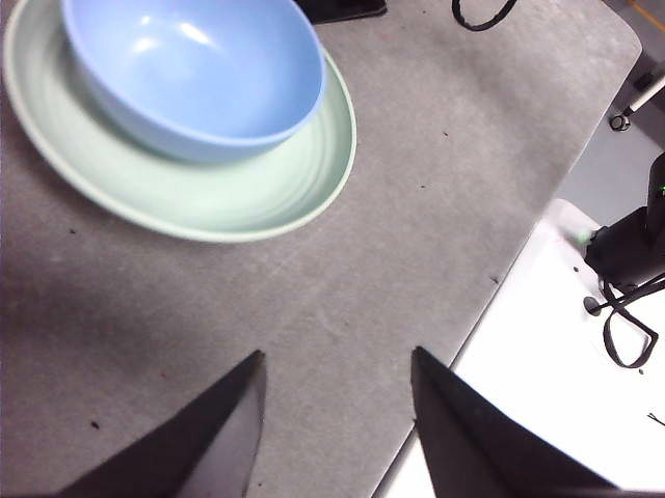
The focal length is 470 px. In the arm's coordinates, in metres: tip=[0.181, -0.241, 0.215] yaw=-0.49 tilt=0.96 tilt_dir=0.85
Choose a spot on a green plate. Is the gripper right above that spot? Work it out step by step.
Green plate: at (208, 193)
Spot straight below the gripper: (241, 468)
Gap right in the picture: about -0.046 m
Gap up in the picture: about 0.178 m
Picture right, in the arm's axes = (cos(yaw), sin(yaw)) = (cos(-0.49), sin(-0.49)) = (0.882, -0.471)
Picture up, in the arm's axes = (-sin(yaw), cos(yaw)) = (0.471, 0.882)
Move = gap right * picture right + gap up * picture up = -0.046 * (0.882, -0.471) + 0.178 * (0.471, 0.882) = (0.043, 0.179) m
Target = tip + move = (0.181, -0.241) + (0.043, 0.179) = (0.224, -0.062) m
Length of the move = sqrt(0.043^2 + 0.179^2) = 0.184 m
Lined up (within 0.02 m)? 0.184 >= 0.02, so no
